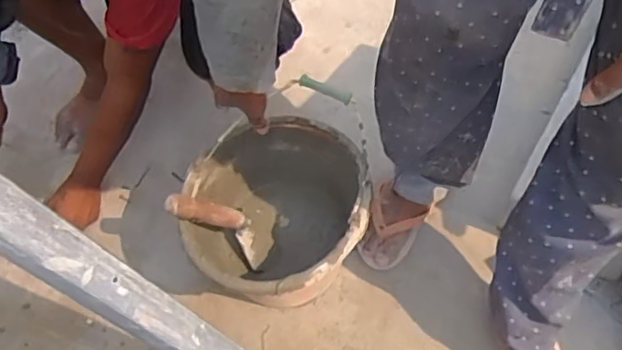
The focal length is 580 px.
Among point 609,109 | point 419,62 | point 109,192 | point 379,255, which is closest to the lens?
point 609,109

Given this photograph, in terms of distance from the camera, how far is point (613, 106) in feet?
1.654

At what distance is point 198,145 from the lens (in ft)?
3.769

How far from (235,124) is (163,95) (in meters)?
0.363

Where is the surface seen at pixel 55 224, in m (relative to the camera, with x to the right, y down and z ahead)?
(-0.178, 0.035, 0.403)

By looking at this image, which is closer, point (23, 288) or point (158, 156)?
point (23, 288)

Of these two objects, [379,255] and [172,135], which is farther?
[172,135]

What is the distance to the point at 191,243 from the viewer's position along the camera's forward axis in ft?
2.608

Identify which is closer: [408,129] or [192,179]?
[408,129]

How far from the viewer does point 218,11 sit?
547 millimetres

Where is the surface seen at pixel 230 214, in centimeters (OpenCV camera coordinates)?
(-11.5, 5.7, 83.1)

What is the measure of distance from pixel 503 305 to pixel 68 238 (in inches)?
22.56

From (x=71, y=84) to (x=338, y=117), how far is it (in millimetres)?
613

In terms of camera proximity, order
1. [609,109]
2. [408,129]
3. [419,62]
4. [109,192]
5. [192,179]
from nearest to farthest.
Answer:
[609,109] < [419,62] < [408,129] < [192,179] < [109,192]

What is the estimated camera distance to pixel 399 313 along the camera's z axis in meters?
0.925

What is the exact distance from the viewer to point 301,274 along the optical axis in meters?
0.752

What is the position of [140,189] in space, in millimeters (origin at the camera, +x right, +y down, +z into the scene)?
(-326, 27, 1098)

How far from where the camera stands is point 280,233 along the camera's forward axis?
37.23 inches

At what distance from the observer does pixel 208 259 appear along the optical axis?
0.782 metres

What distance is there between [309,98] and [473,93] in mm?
534

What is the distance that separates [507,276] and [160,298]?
0.481m

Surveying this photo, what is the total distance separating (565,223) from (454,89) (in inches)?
7.75

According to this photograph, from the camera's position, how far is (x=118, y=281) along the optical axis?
443 millimetres
